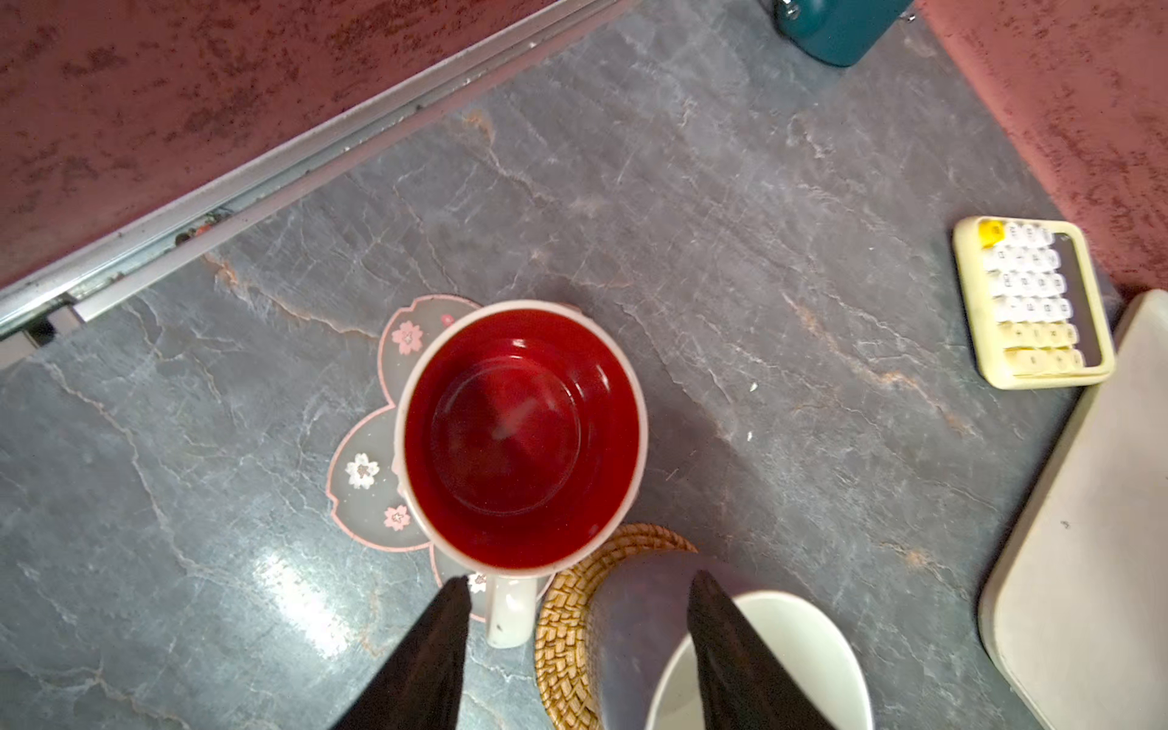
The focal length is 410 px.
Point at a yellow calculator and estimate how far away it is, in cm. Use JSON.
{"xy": [1036, 312], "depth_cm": 30.8}
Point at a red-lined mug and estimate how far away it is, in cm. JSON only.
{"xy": [521, 437], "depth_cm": 21.1}
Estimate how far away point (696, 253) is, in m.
0.268
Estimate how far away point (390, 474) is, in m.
0.199
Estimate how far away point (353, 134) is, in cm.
26.7
